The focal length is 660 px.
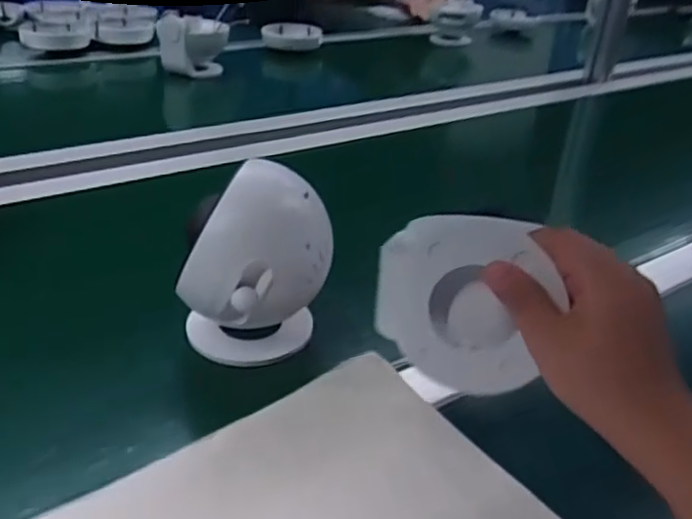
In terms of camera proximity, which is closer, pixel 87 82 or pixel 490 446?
pixel 490 446

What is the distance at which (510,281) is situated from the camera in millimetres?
324

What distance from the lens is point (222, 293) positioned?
41.3 centimetres

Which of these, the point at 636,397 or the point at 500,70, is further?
the point at 500,70

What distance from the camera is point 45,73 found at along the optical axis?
1.059m

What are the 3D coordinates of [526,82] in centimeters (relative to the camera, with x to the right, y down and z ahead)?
(31.1, -30.5, 113.2)

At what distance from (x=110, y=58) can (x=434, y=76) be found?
0.717 metres

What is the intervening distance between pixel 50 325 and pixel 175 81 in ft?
1.887

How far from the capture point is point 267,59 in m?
1.228

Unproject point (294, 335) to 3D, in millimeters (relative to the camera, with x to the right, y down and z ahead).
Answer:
(-39, 57, 491)

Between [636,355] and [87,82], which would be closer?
[636,355]

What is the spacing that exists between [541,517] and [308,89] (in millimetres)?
1088

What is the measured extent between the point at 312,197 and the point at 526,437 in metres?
0.205

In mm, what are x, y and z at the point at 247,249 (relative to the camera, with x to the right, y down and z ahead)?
(-62, -6, 410)

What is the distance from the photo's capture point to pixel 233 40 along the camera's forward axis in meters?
1.197

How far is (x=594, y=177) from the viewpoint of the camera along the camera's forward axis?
1735 millimetres

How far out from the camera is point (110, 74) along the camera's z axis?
1.143 m

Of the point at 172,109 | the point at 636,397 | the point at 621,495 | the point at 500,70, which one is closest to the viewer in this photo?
the point at 636,397

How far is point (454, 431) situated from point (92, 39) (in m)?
0.976

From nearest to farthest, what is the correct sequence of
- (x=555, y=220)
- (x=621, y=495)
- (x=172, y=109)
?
(x=621, y=495) → (x=172, y=109) → (x=555, y=220)

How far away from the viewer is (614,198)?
5.706ft

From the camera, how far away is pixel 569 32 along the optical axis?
1.541 meters

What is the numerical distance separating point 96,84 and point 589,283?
3.401ft
